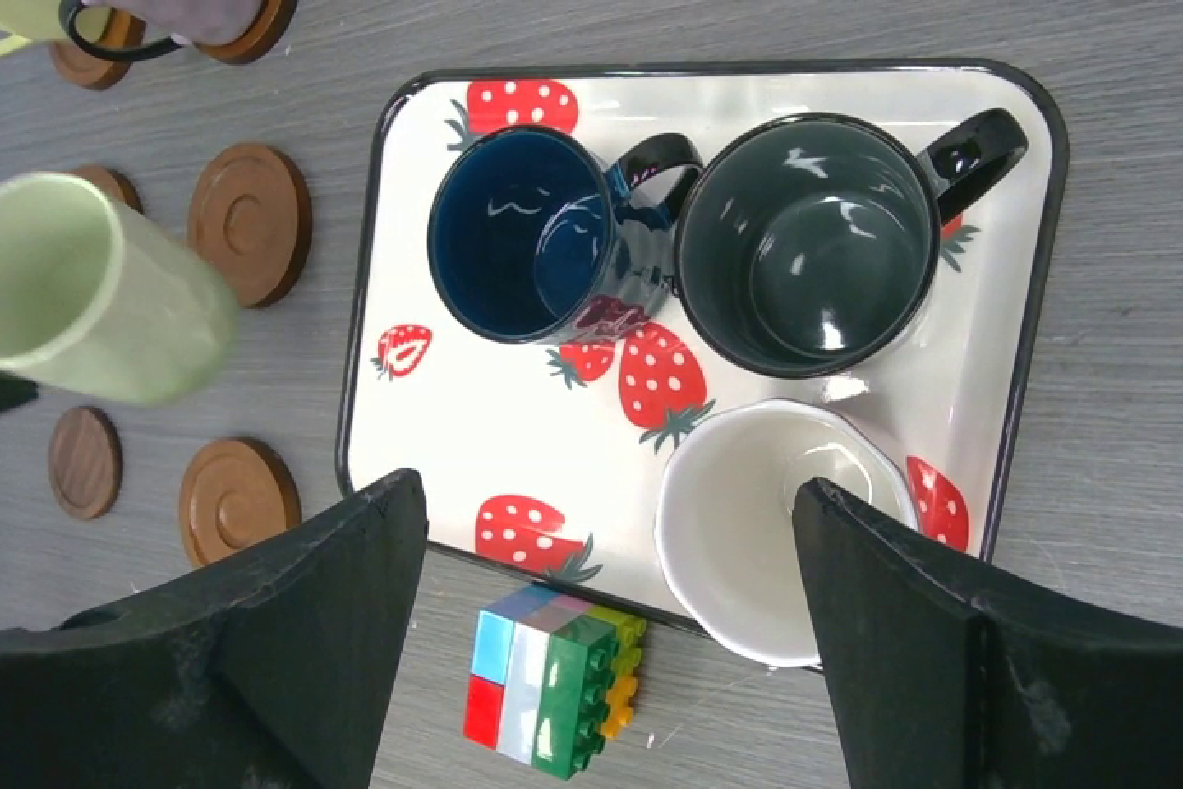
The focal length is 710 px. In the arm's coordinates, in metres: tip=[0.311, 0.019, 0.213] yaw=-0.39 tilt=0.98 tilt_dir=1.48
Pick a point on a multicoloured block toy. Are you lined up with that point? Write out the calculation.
Multicoloured block toy: pixel (556, 656)
Spot straight below the gripper: (742, 465)
Gap right in the image: about -0.093 m
Gap up in the image: about -0.088 m
Image right, in the arm's axes = (cos(yaw), sin(yaw)) = (cos(-0.39), sin(-0.39)) = (0.925, -0.380)
Image up, in the arm's axes = (-sin(yaw), cos(yaw)) = (0.380, 0.925)
Move = gap right * image right + gap up * image up = -0.093 * (0.925, -0.380) + (-0.088) * (0.380, 0.925) = (-0.119, -0.046) m
Goal = tip + move = (0.311, 0.019) + (-0.119, -0.046) = (0.192, -0.027) m
Length of the move = sqrt((-0.119)^2 + (-0.046)^2) = 0.128 m
Lined up (within 0.02 m)? 0.128 >= 0.02, so no
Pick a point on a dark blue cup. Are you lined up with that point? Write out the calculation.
Dark blue cup: pixel (551, 278)
Spot straight below the gripper: (742, 465)
Gap right in the image: about -0.117 m
Gap up in the image: about 0.091 m
Image right, in the arm's axes = (cos(yaw), sin(yaw)) = (cos(-0.39), sin(-0.39)) = (0.925, -0.380)
Image up, in the arm's axes = (-sin(yaw), cos(yaw)) = (0.380, 0.925)
Move = gap right * image right + gap up * image up = -0.117 * (0.925, -0.380) + 0.091 * (0.380, 0.925) = (-0.074, 0.129) m
Goal = tip + move = (0.311, 0.019) + (-0.074, 0.129) = (0.237, 0.148) m
Length of the move = sqrt((-0.074)^2 + 0.129^2) = 0.149 m
Lined up (within 0.02 m)? 0.149 >= 0.02, so no
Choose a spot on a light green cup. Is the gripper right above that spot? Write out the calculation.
Light green cup: pixel (140, 337)
Spot straight below the gripper: (742, 465)
Gap right in the image: about -0.260 m
Gap up in the image: about 0.053 m
Image right, in the arm's axes = (cos(yaw), sin(yaw)) = (cos(-0.39), sin(-0.39)) = (0.925, -0.380)
Image up, in the arm's axes = (-sin(yaw), cos(yaw)) = (0.380, 0.925)
Move = gap right * image right + gap up * image up = -0.260 * (0.925, -0.380) + 0.053 * (0.380, 0.925) = (-0.220, 0.148) m
Goal = tip + move = (0.311, 0.019) + (-0.220, 0.148) = (0.091, 0.167) m
Length of the move = sqrt((-0.220)^2 + 0.148^2) = 0.265 m
Lined up (within 0.02 m)? 0.265 >= 0.02, so no
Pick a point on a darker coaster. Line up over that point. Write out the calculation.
Darker coaster: pixel (250, 201)
Spot straight below the gripper: (742, 465)
Gap right in the image: about -0.354 m
Gap up in the image: about 0.166 m
Image right, in the arm's axes = (cos(yaw), sin(yaw)) = (cos(-0.39), sin(-0.39)) = (0.925, -0.380)
Image up, in the arm's axes = (-sin(yaw), cos(yaw)) = (0.380, 0.925)
Move = gap right * image right + gap up * image up = -0.354 * (0.925, -0.380) + 0.166 * (0.380, 0.925) = (-0.264, 0.288) m
Goal = tip + move = (0.311, 0.019) + (-0.264, 0.288) = (0.047, 0.307) m
Length of the move = sqrt((-0.264)^2 + 0.288^2) = 0.391 m
Lined up before the move (within 0.02 m)? 0.391 >= 0.02, so no
